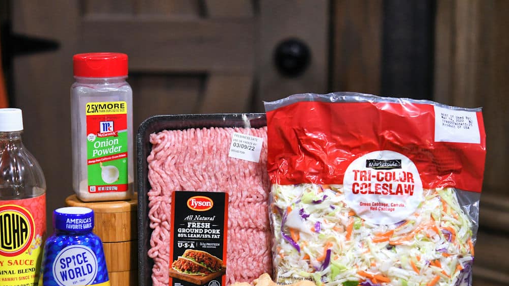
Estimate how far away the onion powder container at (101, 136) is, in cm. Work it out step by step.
Endpoints: (100, 52), (103, 201)
Actual size ~ 15.0 cm
Apparent size = sqrt((103 - 100)**2 + (201 - 52)**2) = 149 px
Focal length ~ 1470 px
Depth = focal length * actual size / apparent size = 1470 * 15.0 / 149 = 148.0 cm
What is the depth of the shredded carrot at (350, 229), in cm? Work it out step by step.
Endpoints: (352, 217), (346, 239)
Actual size ~ 2.3 cm
Apparent size = sqrt((352 - 346)**2 + (239 - 217)**2) = 23 px
Depth = focal length * actual size / apparent size = 1470 * 2.3 / 23 = 147.0 cm
